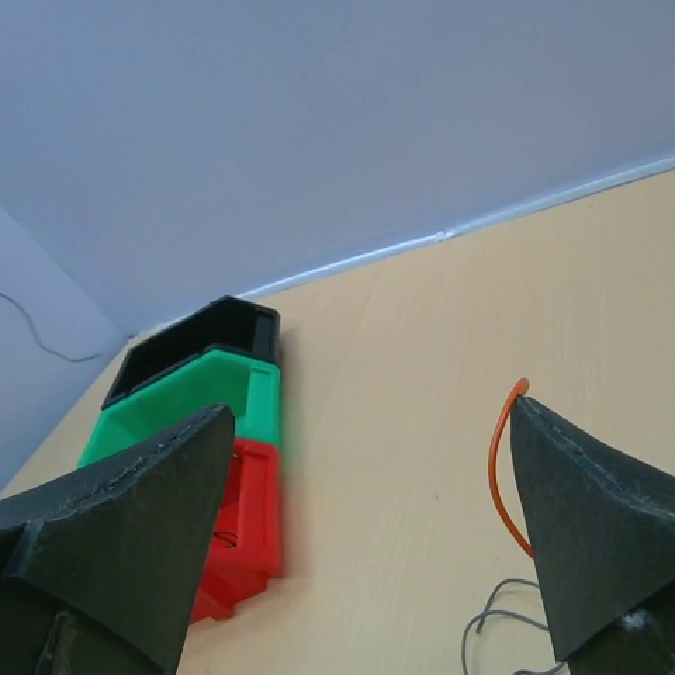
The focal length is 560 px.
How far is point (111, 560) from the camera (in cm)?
8.5
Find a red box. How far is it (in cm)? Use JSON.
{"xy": [243, 558], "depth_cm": 35.3}
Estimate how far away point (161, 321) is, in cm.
95.8
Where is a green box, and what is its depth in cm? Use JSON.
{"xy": [243, 383], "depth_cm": 55.4}
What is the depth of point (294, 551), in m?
0.402
